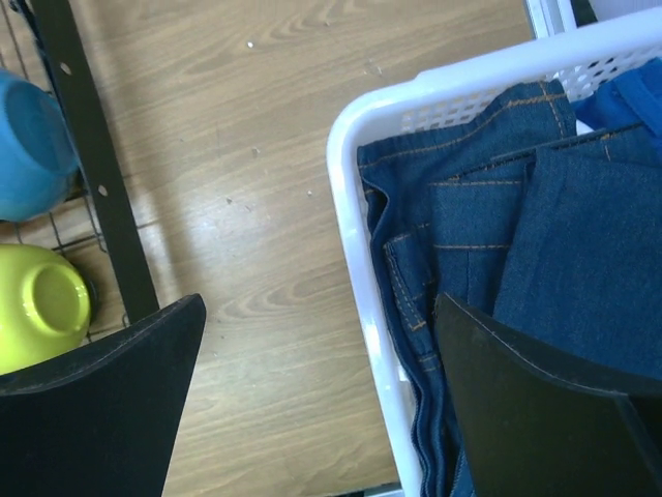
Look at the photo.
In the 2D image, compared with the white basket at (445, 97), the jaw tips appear lower.
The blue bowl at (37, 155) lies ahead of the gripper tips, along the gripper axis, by 15 centimetres.
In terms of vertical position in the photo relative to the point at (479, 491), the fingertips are further up.
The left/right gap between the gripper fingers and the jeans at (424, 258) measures 6 centimetres to the right.
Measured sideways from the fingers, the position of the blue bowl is 20 centimetres to the left.
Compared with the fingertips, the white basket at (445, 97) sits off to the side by 7 centimetres to the right.
